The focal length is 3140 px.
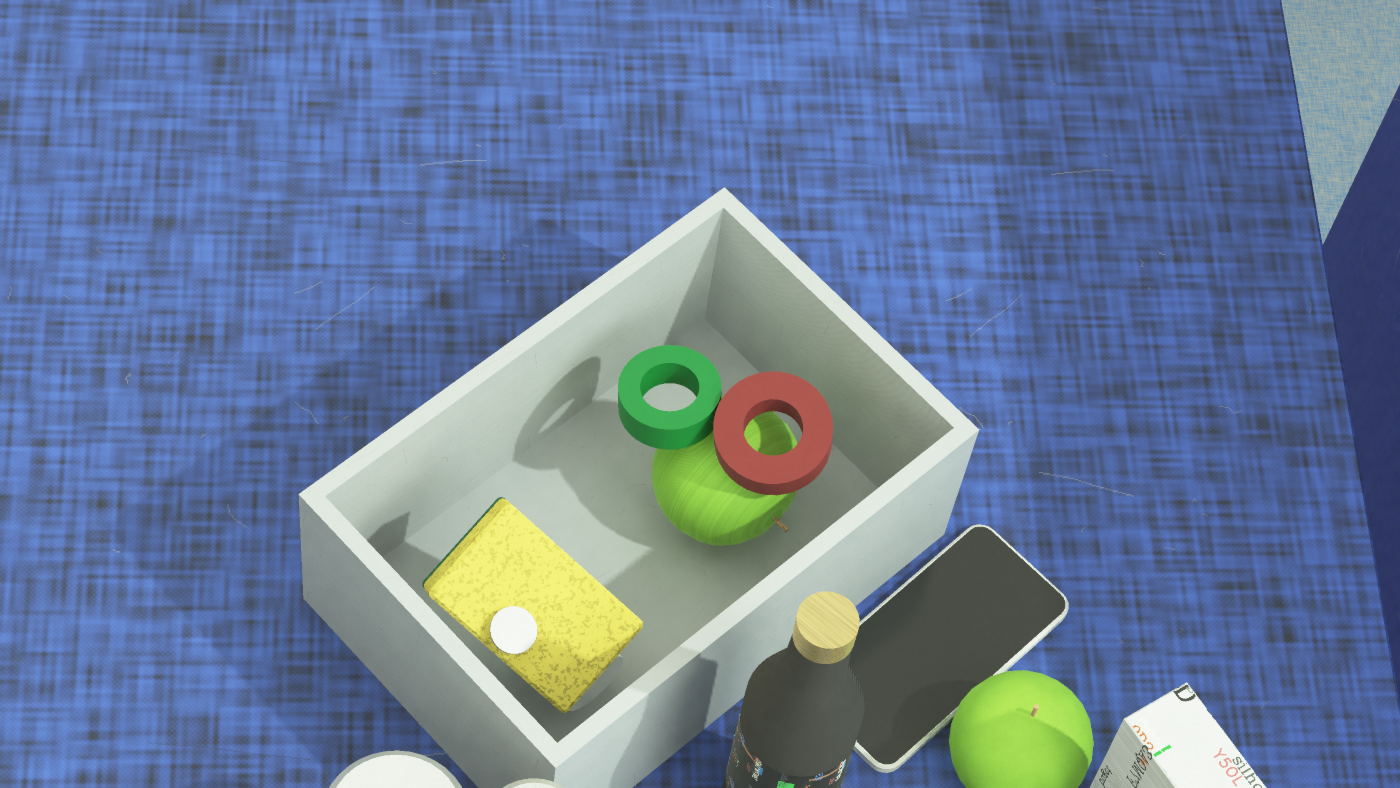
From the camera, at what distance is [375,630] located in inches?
64.81

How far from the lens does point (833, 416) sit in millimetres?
1769

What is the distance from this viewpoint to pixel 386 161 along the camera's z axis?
1.864 meters

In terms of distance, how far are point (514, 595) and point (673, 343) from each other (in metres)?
0.245

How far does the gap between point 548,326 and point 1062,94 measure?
16.76 inches

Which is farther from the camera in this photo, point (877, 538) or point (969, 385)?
point (969, 385)

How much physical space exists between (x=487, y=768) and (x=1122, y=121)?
59.5 cm

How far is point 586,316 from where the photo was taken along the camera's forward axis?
1.694 meters

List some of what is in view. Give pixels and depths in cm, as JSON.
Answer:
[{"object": "sponge", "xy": [543, 589], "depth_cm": 162.8}, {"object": "phone", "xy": [946, 641], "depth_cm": 172.7}]

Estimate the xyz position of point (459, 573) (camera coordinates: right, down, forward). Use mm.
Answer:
(-124, 93, 1619)

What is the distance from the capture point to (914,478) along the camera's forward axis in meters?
1.649

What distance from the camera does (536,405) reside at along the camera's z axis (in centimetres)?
173.3

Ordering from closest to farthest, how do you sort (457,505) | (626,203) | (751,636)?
(751,636) → (457,505) → (626,203)

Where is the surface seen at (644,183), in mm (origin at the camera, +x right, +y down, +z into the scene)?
(-33, -126, 1872)

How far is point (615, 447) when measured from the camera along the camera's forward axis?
1.776m

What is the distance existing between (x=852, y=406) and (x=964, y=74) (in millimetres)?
290

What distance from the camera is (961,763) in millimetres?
1655

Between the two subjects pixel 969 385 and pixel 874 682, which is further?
pixel 969 385
